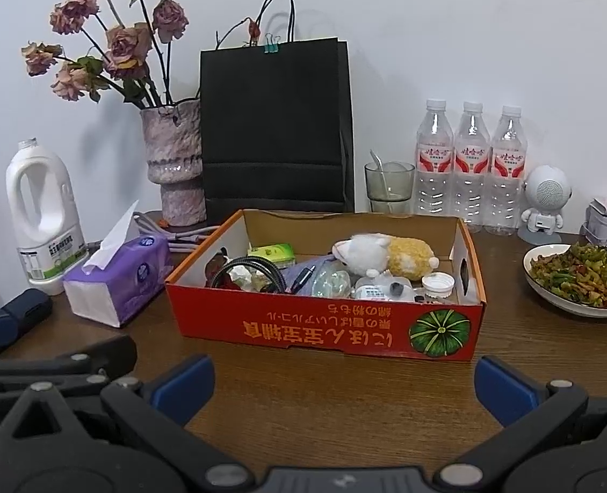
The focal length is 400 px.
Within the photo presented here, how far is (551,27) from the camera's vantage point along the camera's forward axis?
1.660 ft

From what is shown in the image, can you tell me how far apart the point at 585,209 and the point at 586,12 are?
374 millimetres

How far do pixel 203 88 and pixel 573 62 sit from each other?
0.641 m

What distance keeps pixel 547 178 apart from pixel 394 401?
46.7 cm

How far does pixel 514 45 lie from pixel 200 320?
2.097ft

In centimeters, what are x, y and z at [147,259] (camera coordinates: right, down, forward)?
(-21.1, 1.6, 51.3)

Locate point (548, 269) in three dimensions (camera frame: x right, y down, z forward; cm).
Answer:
(32.7, 2.8, 46.4)

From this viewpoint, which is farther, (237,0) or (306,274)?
(237,0)

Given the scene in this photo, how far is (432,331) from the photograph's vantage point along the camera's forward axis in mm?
360

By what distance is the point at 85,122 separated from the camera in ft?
2.918

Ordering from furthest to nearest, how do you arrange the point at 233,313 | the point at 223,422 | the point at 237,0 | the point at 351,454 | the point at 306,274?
the point at 237,0, the point at 306,274, the point at 233,313, the point at 223,422, the point at 351,454

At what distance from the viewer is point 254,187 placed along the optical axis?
680 mm

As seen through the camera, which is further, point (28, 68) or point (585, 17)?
point (28, 68)

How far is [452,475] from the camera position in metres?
0.052

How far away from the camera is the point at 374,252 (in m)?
0.443

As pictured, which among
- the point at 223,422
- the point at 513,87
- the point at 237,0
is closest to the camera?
the point at 223,422

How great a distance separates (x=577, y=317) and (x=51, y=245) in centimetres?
74.7

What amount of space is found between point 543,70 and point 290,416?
65.3cm

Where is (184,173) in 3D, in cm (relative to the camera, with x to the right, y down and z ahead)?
(-22.4, -13.6, 71.7)

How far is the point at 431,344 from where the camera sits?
367 mm

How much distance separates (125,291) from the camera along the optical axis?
0.469m

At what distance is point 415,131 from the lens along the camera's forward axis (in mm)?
670

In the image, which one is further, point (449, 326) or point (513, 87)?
point (513, 87)
